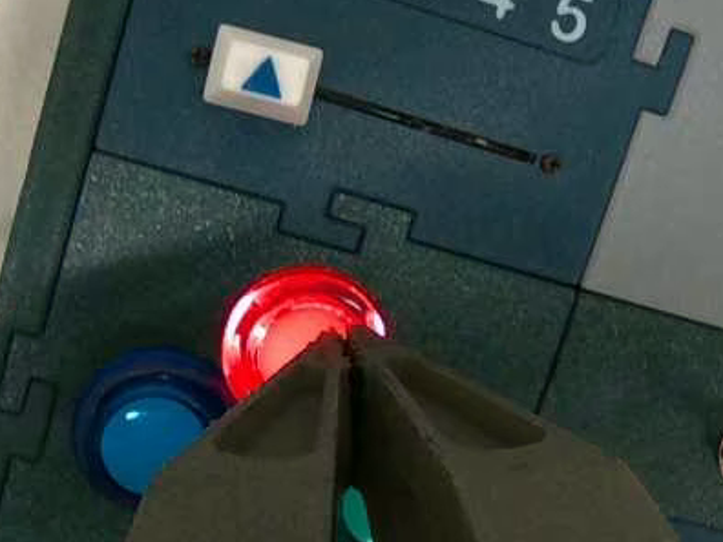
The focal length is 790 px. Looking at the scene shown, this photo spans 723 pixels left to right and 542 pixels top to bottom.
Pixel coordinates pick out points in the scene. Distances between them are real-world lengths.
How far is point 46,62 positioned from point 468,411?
173mm

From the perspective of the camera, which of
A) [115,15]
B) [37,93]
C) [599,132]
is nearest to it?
[115,15]

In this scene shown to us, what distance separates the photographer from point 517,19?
15.0 cm

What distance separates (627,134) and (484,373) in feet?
0.18

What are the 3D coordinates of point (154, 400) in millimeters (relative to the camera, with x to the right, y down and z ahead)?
(-38, 24, 144)

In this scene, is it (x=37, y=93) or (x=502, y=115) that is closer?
(x=502, y=115)

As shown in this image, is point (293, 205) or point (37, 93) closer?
point (293, 205)

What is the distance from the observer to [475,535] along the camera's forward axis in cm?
7.4

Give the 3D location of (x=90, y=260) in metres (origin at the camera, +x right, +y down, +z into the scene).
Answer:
(-0.051, -0.002, 0.145)

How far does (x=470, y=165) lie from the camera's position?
0.15m

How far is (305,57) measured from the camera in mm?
132

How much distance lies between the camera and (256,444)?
92 mm

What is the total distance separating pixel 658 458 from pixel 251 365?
89 mm

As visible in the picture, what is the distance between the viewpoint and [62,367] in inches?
5.84

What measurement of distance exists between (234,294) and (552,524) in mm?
88

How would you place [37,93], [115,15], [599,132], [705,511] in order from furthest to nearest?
[37,93] > [705,511] > [599,132] > [115,15]

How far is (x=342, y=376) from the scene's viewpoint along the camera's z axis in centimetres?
11.9

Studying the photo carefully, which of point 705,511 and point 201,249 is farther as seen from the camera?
point 705,511

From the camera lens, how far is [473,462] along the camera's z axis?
3.47 inches

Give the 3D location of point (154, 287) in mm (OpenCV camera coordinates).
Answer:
(-40, 3, 148)

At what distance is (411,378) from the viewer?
0.11 m

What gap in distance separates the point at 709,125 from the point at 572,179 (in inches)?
1.17

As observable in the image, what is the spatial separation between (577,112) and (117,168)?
8.9 centimetres
